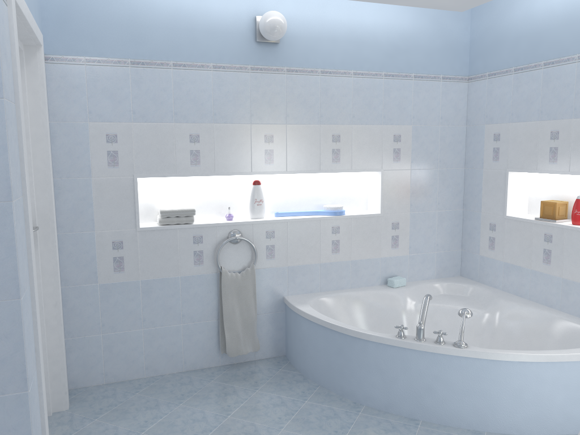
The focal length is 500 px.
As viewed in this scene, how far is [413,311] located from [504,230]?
0.89 m

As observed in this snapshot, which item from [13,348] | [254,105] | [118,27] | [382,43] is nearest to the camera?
[13,348]

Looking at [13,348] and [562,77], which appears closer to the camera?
[13,348]

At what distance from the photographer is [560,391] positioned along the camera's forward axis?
8.54 ft

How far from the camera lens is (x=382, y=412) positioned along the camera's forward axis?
288cm

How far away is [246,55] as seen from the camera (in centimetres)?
330

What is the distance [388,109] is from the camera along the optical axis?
12.2 feet

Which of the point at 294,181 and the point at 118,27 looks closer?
the point at 118,27

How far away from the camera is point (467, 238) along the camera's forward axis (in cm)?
404

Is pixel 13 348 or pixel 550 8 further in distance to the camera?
pixel 550 8

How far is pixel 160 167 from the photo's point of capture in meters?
3.20

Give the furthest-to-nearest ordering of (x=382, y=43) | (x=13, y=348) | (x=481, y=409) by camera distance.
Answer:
1. (x=382, y=43)
2. (x=481, y=409)
3. (x=13, y=348)

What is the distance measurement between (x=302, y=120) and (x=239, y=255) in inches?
40.5

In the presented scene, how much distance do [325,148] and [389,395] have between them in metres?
1.70

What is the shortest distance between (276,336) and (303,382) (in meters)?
0.46

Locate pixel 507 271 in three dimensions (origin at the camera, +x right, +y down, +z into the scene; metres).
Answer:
(1.58, 0.39, 3.65)

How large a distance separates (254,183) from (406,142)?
4.00 feet

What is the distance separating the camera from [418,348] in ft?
8.95

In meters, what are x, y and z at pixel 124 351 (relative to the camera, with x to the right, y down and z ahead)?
(-1.07, 0.87, 3.27)

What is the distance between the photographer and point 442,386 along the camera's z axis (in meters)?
2.71

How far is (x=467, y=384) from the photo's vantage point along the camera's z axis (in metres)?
2.66

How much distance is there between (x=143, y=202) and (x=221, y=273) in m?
0.71

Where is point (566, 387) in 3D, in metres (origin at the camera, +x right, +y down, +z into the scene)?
(1.43, 0.88, 2.60)
